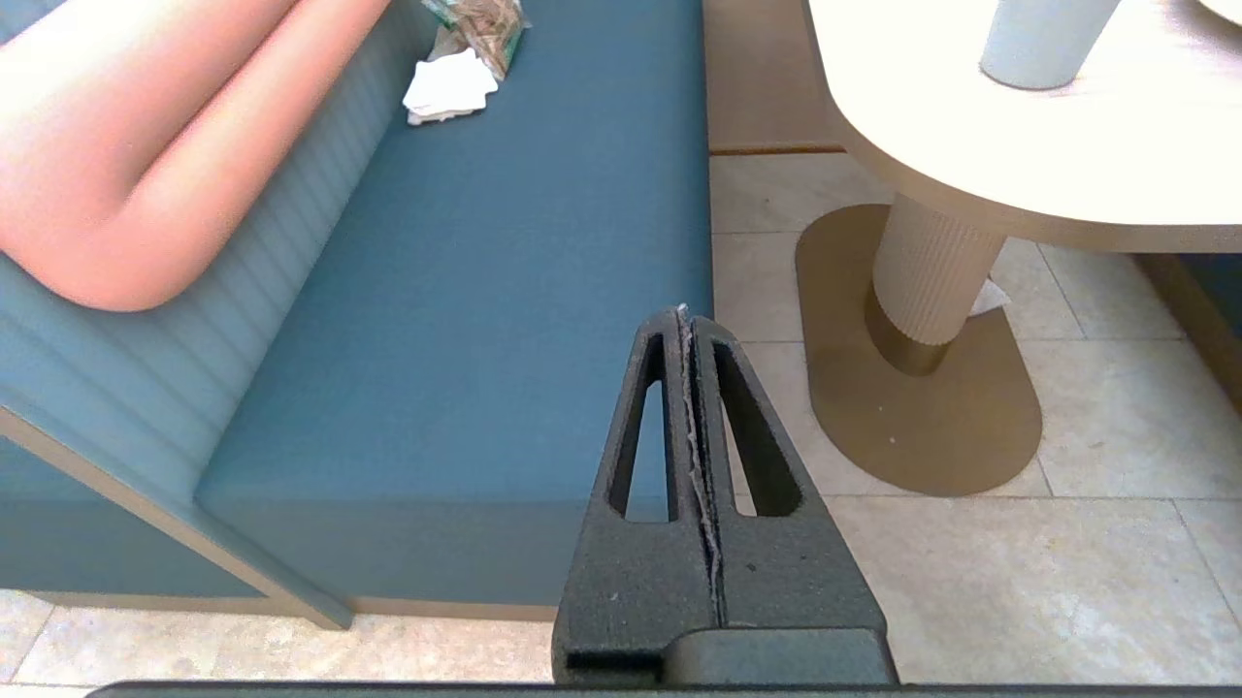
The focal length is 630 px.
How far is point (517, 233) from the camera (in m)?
0.767
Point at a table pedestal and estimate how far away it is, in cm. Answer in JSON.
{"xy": [925, 403], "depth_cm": 106.0}
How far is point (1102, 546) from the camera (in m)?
0.893
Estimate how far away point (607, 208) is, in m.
0.778
